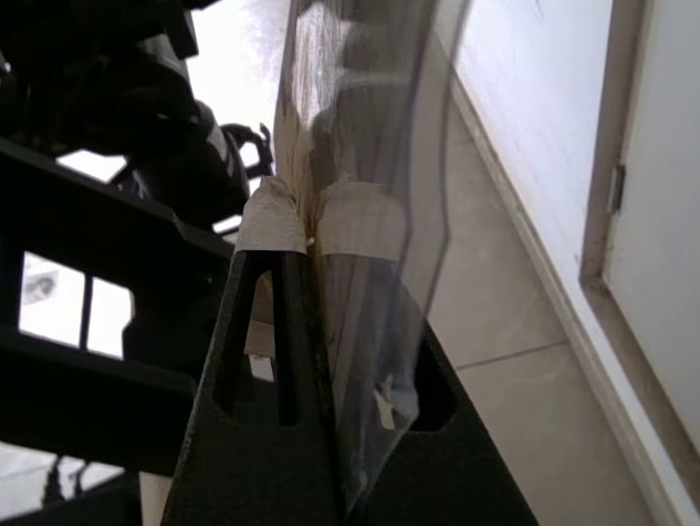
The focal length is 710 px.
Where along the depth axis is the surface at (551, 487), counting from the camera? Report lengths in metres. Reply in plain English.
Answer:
Relative to the camera, the surface at (551, 487) sits at a depth of 1.37 m.
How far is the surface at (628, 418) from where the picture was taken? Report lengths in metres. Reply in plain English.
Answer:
From the look of it, the surface at (628, 418) is 1.32 m from the camera.
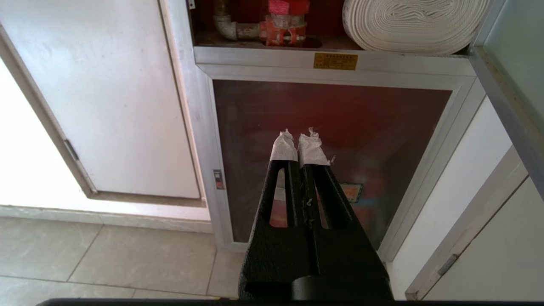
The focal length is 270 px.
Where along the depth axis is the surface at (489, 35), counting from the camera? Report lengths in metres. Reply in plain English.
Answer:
Relative to the camera, the surface at (489, 35) sits at a depth of 0.53 m.
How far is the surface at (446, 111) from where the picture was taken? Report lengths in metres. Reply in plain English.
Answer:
From the look of it, the surface at (446, 111) is 0.65 m from the camera.
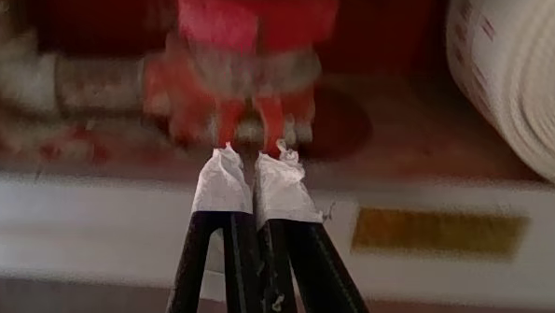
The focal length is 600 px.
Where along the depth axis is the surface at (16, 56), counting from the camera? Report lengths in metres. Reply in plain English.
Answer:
Relative to the camera, the surface at (16, 56) sits at a depth of 0.36 m.
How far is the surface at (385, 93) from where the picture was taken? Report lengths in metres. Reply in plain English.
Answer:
From the look of it, the surface at (385, 93) is 0.45 m from the camera.
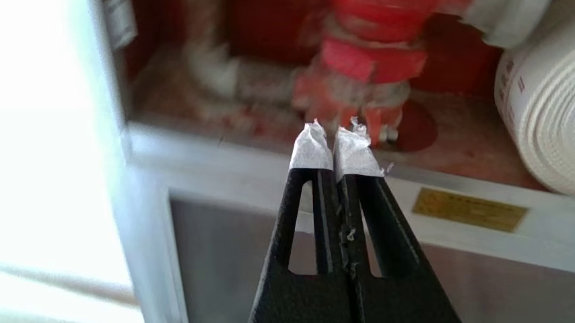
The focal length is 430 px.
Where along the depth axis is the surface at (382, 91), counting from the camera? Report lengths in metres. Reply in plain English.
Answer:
Relative to the camera, the surface at (382, 91) sits at a depth of 0.38 m.
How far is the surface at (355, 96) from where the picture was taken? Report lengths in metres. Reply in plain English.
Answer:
From the look of it, the surface at (355, 96) is 0.38 m from the camera.
